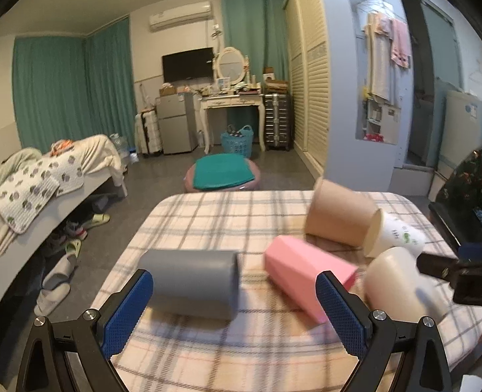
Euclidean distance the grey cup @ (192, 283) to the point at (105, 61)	3.915 m
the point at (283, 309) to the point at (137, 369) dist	0.171 m
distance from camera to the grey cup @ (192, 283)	0.164 m
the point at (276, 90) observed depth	2.197 m
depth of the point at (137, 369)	0.127 m
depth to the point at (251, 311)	0.196 m
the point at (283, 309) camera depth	0.195 m
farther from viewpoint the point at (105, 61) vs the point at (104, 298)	the point at (105, 61)
